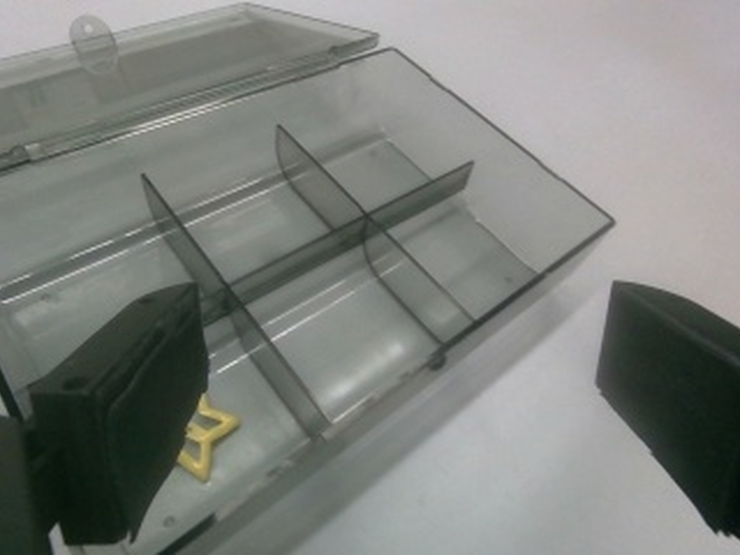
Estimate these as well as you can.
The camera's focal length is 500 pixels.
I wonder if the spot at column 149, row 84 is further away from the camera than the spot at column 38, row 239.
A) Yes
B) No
A
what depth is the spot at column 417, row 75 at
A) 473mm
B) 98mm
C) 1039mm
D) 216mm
D
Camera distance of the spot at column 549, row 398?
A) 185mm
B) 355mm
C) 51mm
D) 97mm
A
